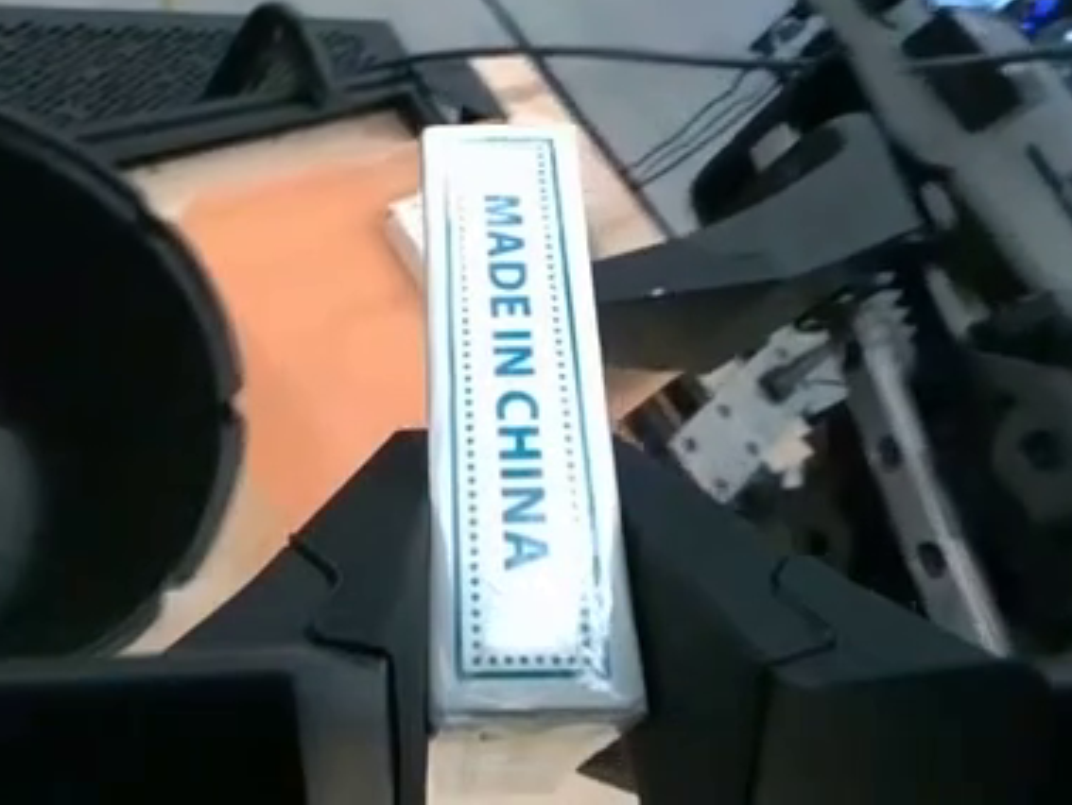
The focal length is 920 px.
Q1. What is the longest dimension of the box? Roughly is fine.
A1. 64 mm

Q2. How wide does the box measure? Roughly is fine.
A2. 17 mm

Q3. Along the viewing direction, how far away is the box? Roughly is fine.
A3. 93 mm

